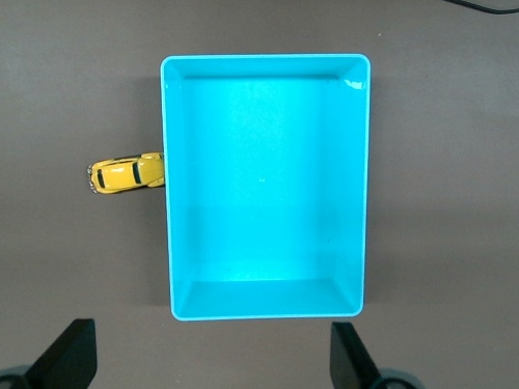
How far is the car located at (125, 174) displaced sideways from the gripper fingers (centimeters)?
14.3 centimeters left
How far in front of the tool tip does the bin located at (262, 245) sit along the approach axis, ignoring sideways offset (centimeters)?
about 40.9 centimeters
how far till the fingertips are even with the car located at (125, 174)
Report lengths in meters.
about 0.378 meters
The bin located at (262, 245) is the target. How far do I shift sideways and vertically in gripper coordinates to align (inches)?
1.6 inches right; 2.9 inches down
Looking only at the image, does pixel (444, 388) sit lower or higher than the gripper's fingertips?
lower
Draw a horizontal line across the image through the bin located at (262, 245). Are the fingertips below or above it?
below
